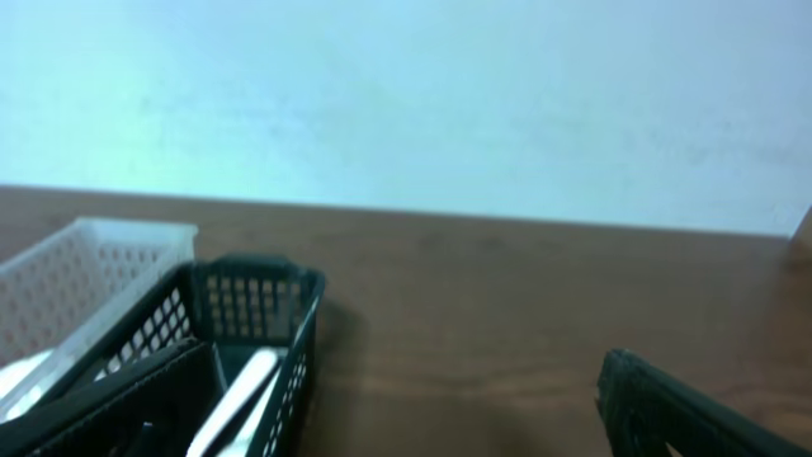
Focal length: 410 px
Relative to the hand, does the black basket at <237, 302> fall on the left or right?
left

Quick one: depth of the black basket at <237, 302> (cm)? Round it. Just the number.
36

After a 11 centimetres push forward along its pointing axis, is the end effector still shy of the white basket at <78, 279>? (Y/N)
Y

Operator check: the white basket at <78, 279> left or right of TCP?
left

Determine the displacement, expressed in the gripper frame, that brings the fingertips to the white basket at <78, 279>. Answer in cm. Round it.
left by 31 / down by 13 / forward by 25

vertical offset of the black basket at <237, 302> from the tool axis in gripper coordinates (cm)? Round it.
down by 14

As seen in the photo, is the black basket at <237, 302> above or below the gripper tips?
above

